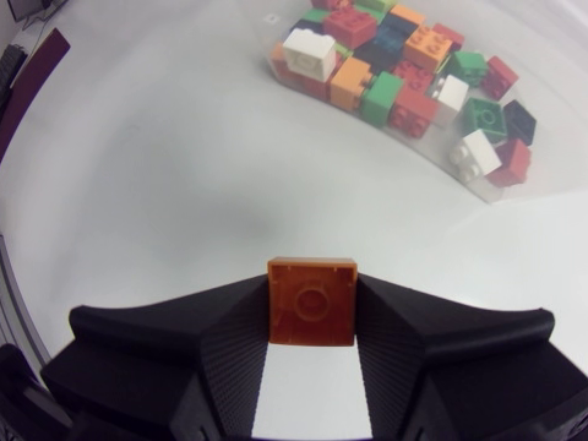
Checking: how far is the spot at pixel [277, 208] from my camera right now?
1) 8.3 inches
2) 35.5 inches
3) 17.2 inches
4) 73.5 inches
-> 1)
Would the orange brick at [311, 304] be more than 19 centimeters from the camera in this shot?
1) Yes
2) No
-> 2)
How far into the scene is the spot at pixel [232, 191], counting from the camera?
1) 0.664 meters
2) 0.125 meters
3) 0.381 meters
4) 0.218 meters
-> 4)
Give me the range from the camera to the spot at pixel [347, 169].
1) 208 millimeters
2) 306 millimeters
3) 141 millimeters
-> 1)
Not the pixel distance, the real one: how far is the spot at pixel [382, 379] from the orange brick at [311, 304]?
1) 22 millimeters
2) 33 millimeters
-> 2)
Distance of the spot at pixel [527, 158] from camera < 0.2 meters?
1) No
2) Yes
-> 2)
